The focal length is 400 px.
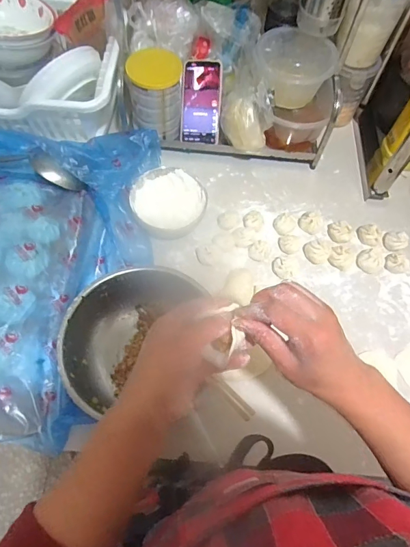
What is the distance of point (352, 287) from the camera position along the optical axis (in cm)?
73.4

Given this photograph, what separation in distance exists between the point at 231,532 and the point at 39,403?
44.4 centimetres

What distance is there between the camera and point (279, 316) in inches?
13.03

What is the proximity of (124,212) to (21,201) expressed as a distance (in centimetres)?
18.8

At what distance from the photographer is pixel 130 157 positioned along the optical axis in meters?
0.752

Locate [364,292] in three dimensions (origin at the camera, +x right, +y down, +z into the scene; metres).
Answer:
(0.294, 0.036, 0.728)

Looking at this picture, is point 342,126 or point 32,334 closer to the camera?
point 32,334

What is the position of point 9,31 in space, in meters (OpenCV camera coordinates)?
(-0.383, -0.472, 0.772)

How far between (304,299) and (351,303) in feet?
1.399

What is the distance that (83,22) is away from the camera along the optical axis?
0.759 meters

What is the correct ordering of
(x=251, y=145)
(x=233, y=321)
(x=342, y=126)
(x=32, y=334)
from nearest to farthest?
(x=233, y=321)
(x=32, y=334)
(x=251, y=145)
(x=342, y=126)

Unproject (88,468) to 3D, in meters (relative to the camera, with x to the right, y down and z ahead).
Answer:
(-0.090, 0.150, 0.304)

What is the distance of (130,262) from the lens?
70.9 centimetres

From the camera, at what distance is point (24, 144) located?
77.3cm

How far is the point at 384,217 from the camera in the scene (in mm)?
819

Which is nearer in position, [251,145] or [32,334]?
[32,334]

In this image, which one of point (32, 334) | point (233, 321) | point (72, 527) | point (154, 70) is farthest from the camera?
point (154, 70)

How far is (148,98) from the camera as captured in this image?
2.388 feet

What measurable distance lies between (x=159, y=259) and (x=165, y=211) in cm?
8.8

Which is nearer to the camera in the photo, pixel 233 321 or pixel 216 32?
pixel 233 321

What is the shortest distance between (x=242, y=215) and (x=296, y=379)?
47.8 centimetres

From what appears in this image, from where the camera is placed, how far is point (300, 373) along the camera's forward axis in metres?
0.339

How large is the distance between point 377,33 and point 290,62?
0.606 ft
